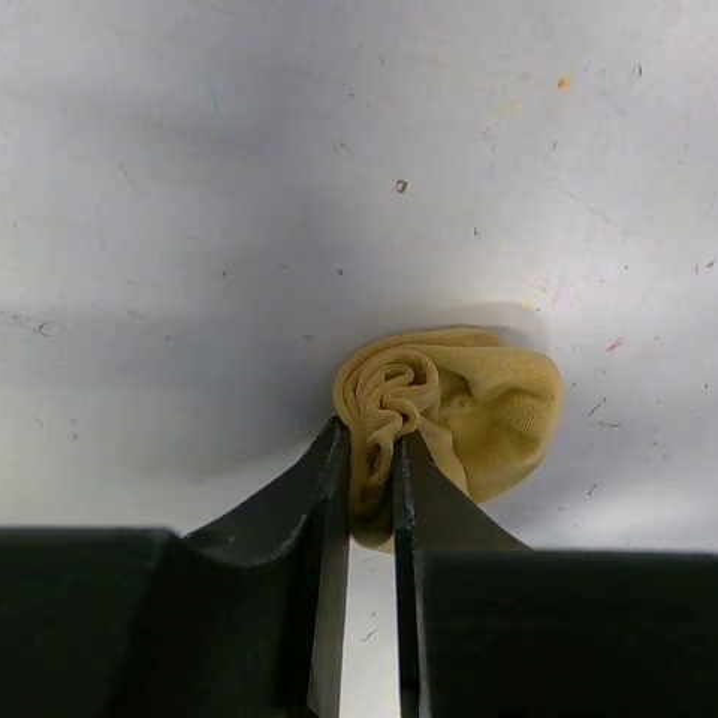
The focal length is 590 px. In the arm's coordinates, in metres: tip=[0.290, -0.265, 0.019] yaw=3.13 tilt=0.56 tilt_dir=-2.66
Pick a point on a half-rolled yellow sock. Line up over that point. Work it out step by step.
Half-rolled yellow sock: at (480, 397)
Spot straight below the gripper: (357, 406)
Error right in the picture ≈ 0.029 m
Error up in the picture ≈ 0.004 m
Picture right, in the arm's axes = (cos(yaw), sin(yaw)) = (cos(3.13), sin(3.13)) = (-1.000, 0.012)
Picture up, in the arm's axes = (-sin(yaw), cos(yaw)) = (-0.012, -1.000)
Move = error right × picture right + error up × picture up = 0.029 × (-1.000, 0.012) + 0.004 × (-0.012, -1.000) = (-0.029, -0.004) m
New position = tip + move = (0.290, -0.265) + (-0.029, -0.004) = (0.261, -0.269) m
Distance to move = √((-0.029)² + (-0.004)²) = 0.029 m
Already lined up (within 0.02 m)? 0.029 ≥ 0.02, so no
